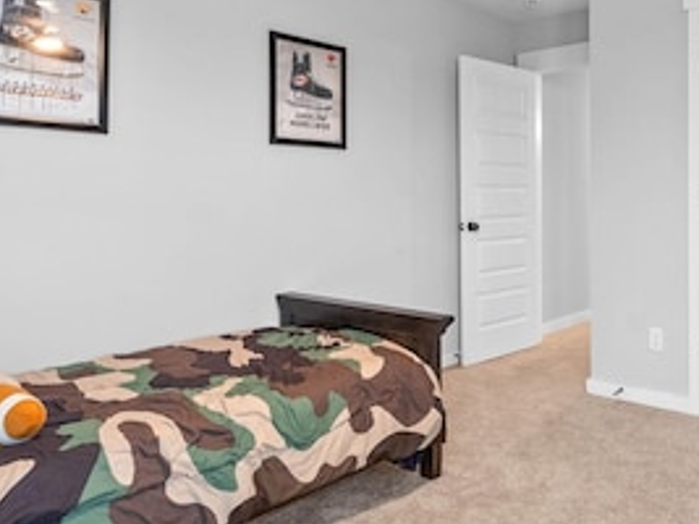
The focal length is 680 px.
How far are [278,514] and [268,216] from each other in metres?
1.56

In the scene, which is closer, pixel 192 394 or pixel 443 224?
pixel 192 394

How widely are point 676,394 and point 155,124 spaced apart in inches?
113

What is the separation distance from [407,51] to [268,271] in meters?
1.63

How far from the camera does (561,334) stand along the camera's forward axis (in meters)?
5.36

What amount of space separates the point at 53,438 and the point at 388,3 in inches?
119

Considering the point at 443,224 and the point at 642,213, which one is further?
the point at 443,224

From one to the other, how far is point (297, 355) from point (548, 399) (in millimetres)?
1600

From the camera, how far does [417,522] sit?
2406 mm

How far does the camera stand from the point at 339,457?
7.70 ft

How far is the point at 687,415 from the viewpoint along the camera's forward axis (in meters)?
3.26

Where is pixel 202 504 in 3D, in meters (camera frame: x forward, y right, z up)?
(2.05, -0.36, -0.64)

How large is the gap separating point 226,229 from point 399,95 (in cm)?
139

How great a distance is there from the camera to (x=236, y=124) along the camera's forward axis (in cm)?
350

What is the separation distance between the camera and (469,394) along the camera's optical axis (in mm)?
3835

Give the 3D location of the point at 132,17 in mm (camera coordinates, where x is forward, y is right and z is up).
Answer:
(3126, -901, 1078)

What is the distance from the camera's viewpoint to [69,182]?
3.02 m

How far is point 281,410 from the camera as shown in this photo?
2.26 m

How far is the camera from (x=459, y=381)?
4.11 meters

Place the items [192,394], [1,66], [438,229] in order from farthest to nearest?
1. [438,229]
2. [1,66]
3. [192,394]

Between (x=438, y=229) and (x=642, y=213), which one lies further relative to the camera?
(x=438, y=229)

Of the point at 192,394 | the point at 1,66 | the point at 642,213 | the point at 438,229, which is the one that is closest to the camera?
the point at 192,394

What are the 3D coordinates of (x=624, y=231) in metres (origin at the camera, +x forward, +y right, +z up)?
(3.51, 1.52, 0.16)
